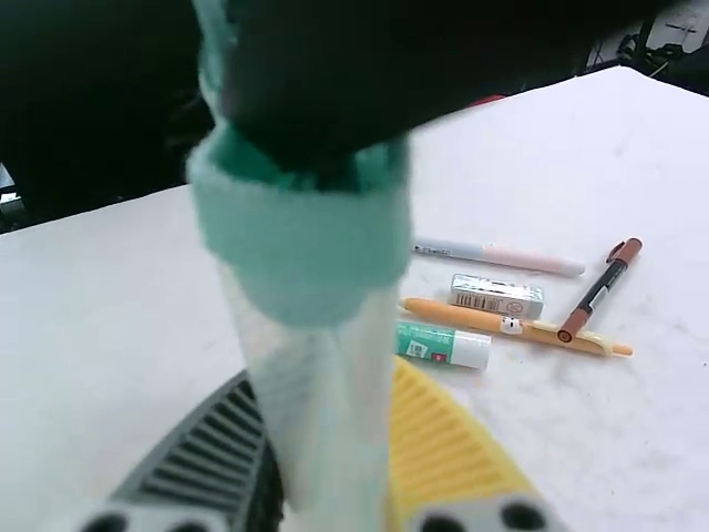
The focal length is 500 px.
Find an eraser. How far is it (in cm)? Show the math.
Location: (497, 295)
Edge pixels: (450, 288), (543, 306)
Span in pixels = √((543 - 450)² + (306 - 288)²) = 95 px
Physical span ≈ 6.0 cm
Distance from the camera = focal length · physical span / span in pixels = 500 · 6.0 / 95 = 31.6 cm
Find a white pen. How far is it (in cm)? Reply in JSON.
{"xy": [499, 258], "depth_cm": 37.0}
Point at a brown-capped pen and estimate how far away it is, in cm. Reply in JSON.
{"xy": [598, 290], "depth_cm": 32.8}
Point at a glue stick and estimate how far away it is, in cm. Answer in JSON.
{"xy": [443, 345], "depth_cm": 29.6}
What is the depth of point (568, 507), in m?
0.233
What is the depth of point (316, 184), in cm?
6.1
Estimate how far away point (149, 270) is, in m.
0.384
